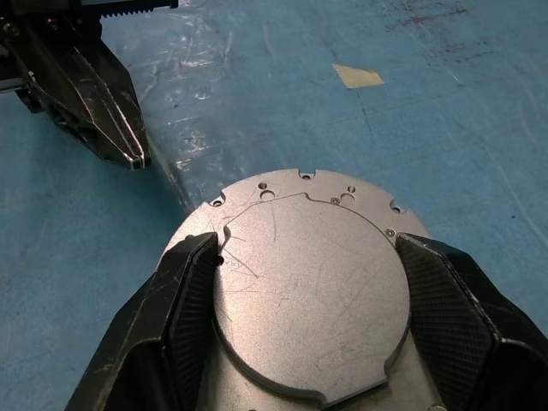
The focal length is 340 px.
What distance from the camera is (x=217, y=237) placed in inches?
4.02

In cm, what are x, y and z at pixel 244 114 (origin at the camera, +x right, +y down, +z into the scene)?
(-1.5, -5.4, 19.8)

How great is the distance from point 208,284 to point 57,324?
0.274 feet

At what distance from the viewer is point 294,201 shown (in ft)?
0.348

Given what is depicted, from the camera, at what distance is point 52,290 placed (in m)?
0.138

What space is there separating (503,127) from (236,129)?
146 mm

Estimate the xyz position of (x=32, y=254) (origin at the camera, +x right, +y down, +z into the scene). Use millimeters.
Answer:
(-105, 21, 148)

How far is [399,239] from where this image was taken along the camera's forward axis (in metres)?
0.099

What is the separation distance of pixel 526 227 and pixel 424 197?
0.143ft

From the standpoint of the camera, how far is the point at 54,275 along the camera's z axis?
0.466ft

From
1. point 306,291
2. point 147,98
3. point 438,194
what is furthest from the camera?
point 147,98

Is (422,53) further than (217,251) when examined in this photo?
Yes

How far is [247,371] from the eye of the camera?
78 millimetres

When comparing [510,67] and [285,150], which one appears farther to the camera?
[510,67]

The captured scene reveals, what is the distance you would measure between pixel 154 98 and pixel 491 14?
25.4 cm

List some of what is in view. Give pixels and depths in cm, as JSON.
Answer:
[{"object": "lid", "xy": [312, 295], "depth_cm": 8.7}]

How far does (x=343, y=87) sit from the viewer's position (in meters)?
0.207

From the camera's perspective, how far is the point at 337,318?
8.3 centimetres
